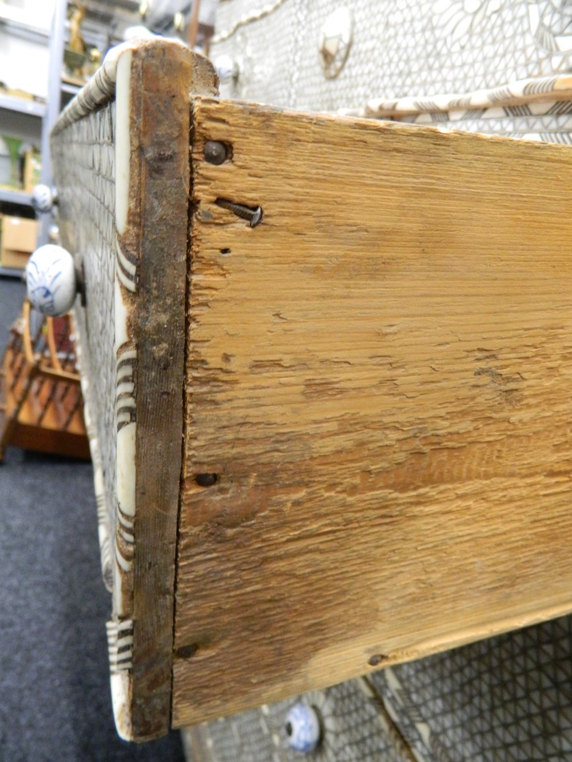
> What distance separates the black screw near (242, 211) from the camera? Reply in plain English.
The depth at the black screw near (242, 211) is 22.1 cm.
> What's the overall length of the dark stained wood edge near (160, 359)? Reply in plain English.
The estimated length of the dark stained wood edge near (160, 359) is 20.2 cm.
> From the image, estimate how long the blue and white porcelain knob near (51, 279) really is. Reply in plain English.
Along its longest axis, the blue and white porcelain knob near (51, 279) measures 3.7 cm.
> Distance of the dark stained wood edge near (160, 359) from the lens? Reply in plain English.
Looking through the camera, the dark stained wood edge near (160, 359) is about 22.6 cm away.
